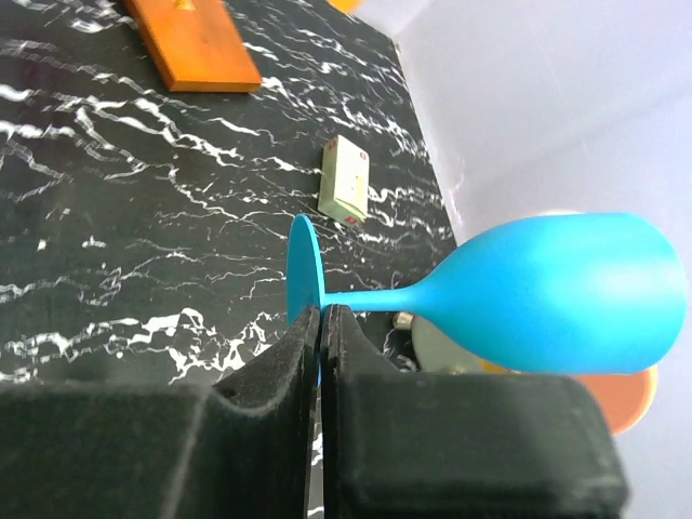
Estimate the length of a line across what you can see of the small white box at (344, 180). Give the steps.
Physical span ≈ 6.1 cm
Edges: (321, 180), (367, 181)
Span in pixels = sqrt((367 - 321)^2 + (181 - 180)^2) = 46 px
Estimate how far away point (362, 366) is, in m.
0.088
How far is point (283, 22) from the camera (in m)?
0.629
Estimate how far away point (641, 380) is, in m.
0.389
